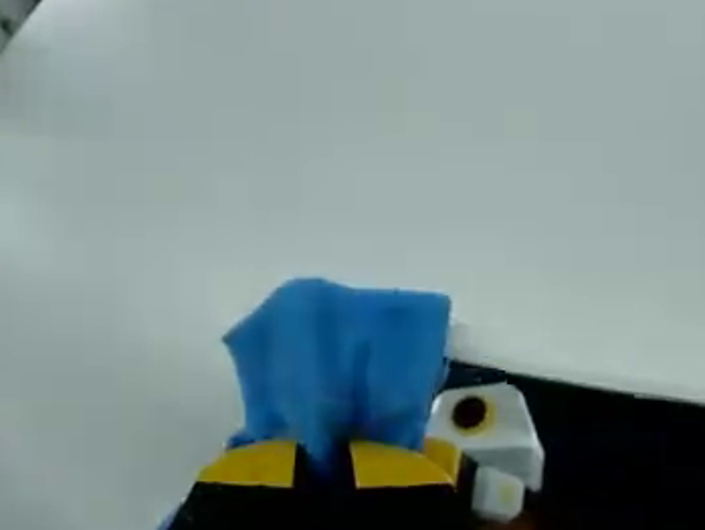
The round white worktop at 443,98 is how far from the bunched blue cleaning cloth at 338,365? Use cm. Straight line: 13 cm.
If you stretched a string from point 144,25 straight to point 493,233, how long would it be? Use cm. I'd say 32 cm.
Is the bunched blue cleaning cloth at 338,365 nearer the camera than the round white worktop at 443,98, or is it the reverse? The closer one is the bunched blue cleaning cloth.
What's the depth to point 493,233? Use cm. About 15 cm from the camera.
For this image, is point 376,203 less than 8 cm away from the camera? no
